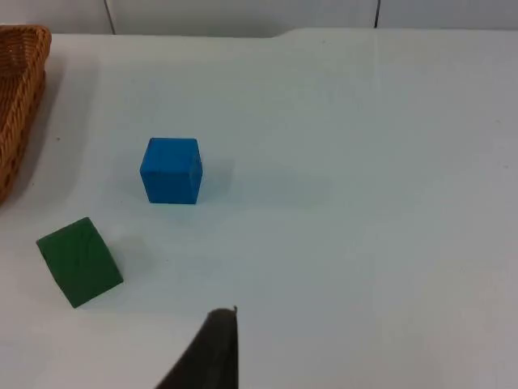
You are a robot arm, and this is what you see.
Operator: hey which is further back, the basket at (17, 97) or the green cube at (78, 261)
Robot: The basket.
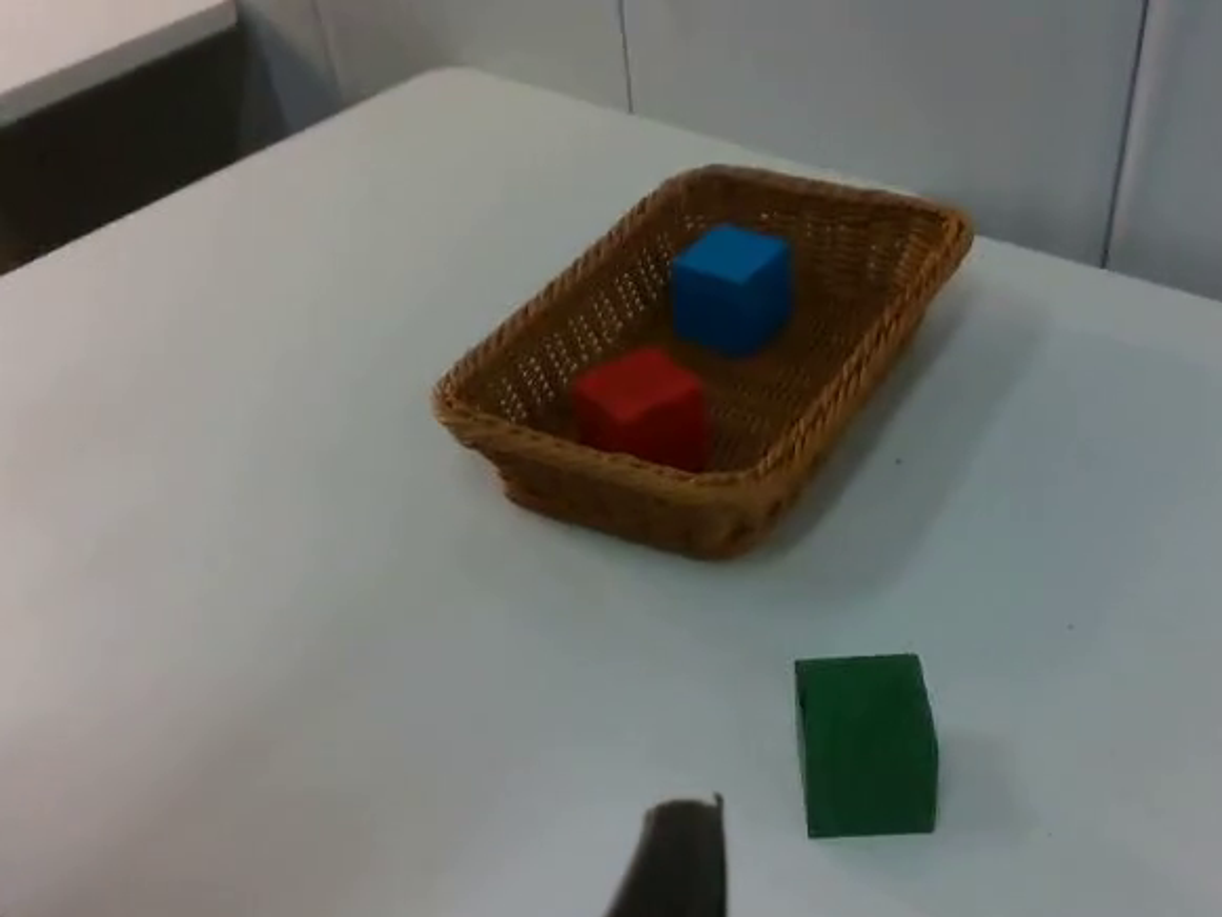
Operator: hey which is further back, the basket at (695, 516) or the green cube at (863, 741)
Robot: The basket.
